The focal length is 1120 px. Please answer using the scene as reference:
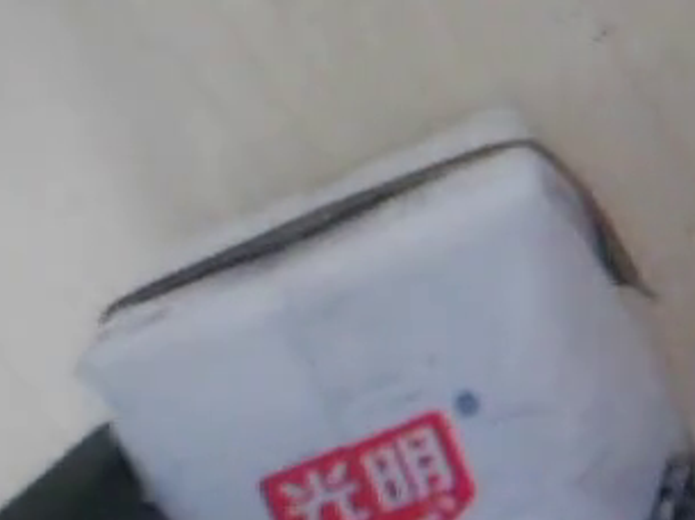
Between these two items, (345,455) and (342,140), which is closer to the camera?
(345,455)

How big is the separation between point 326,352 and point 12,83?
0.06 m

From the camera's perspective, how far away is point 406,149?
5.22 inches

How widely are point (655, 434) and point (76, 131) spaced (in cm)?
7.7

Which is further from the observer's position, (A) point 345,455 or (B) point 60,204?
(B) point 60,204

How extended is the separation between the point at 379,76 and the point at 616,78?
2.8 cm

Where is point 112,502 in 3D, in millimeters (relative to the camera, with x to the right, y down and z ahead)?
(-19, 20, 99)

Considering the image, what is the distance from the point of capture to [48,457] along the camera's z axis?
0.15 m

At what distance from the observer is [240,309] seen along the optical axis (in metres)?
0.10

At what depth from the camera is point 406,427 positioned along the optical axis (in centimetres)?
9.4

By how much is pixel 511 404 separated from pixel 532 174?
1.9cm

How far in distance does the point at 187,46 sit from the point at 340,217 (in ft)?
0.14

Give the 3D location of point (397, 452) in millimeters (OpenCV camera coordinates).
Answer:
(4, 16, 94)

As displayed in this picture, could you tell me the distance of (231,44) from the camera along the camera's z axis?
0.13 meters

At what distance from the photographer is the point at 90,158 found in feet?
0.45

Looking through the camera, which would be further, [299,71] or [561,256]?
[299,71]

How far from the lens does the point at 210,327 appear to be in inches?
3.76

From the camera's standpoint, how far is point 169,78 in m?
0.13

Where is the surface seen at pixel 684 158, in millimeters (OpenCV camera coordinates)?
(40, -12, 129)

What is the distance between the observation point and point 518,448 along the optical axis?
9.4 cm
